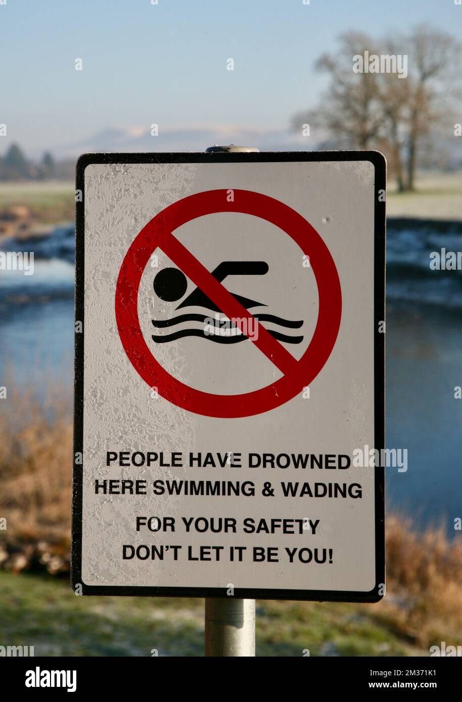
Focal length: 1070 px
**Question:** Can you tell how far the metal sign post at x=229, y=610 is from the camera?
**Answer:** 1.36 m

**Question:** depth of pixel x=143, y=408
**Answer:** 1.34 m

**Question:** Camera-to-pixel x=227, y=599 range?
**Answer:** 1.36 m

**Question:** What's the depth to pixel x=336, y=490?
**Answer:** 1.34 m

